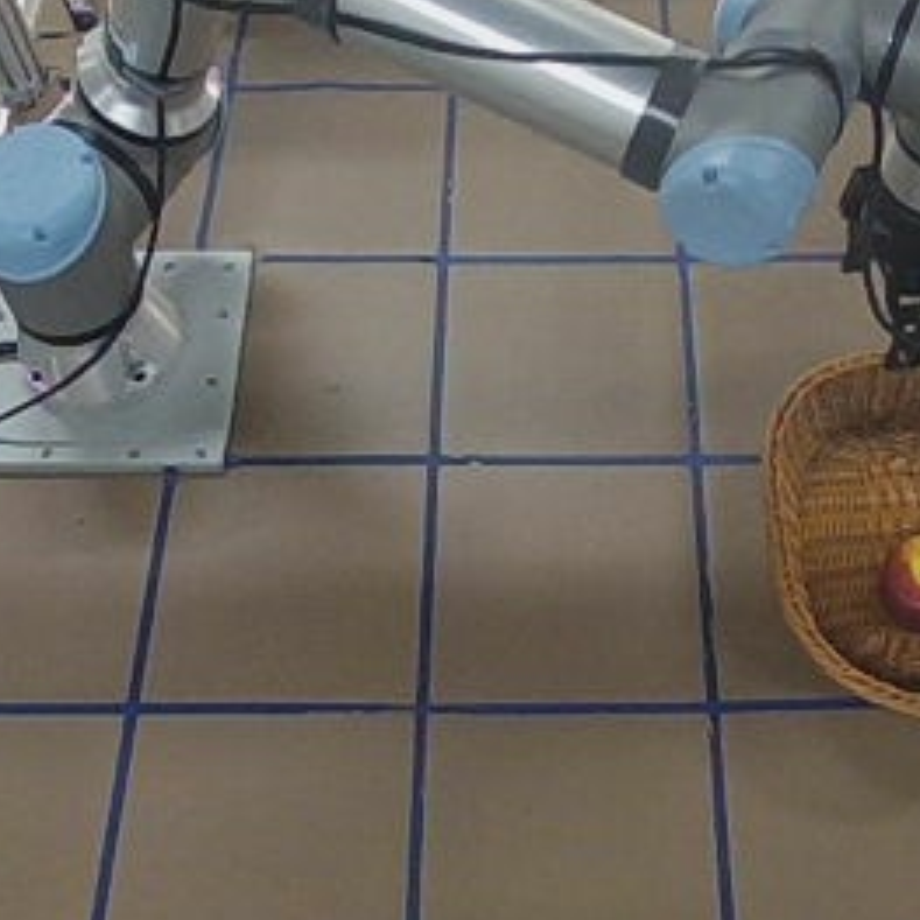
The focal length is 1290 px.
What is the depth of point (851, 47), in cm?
72.9
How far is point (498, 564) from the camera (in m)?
1.131
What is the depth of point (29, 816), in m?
1.022
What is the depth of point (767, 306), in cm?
126.8
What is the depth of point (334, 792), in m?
1.030
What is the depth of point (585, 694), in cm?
107.0
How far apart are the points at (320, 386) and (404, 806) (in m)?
0.420
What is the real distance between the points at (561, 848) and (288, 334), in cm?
57.0
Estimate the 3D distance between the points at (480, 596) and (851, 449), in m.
0.361
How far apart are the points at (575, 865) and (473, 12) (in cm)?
62.5
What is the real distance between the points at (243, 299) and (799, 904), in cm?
76.4
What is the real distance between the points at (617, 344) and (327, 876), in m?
0.565
